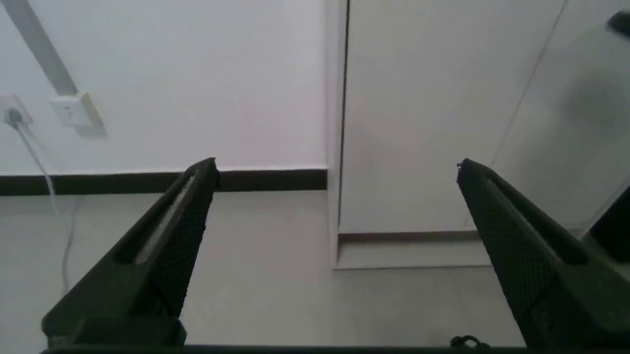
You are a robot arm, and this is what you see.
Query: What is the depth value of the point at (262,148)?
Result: about 70.4 centimetres
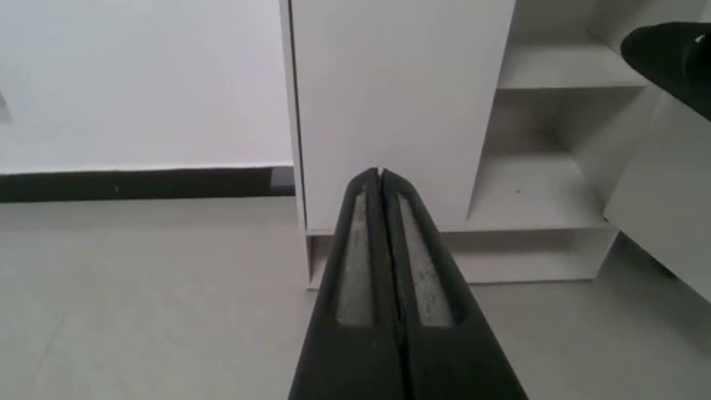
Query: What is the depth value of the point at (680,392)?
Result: about 60.4 centimetres
